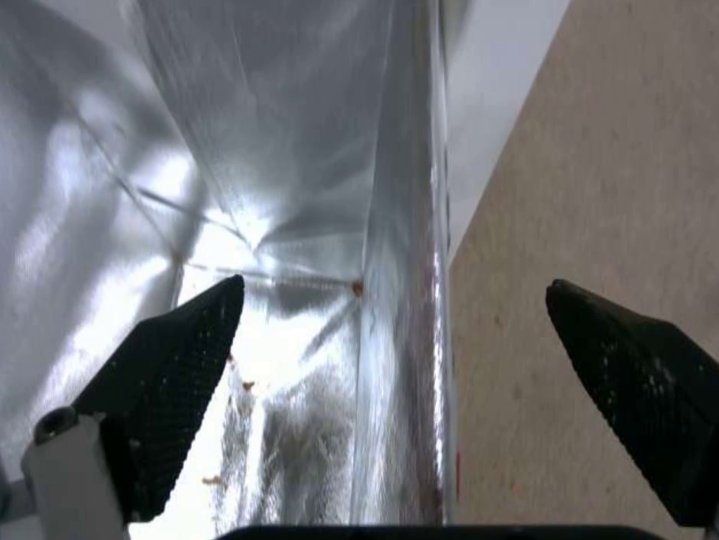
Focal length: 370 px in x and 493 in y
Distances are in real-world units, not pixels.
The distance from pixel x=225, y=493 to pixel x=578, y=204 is 420 millimeters.
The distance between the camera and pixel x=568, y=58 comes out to 485 millimeters.
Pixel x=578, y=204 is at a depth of 409 millimeters.
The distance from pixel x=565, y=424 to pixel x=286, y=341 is 266 millimeters.
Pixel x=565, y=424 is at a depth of 339 millimeters.
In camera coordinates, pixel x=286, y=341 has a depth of 352 millimeters.
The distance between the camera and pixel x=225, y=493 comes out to 313 millimeters.
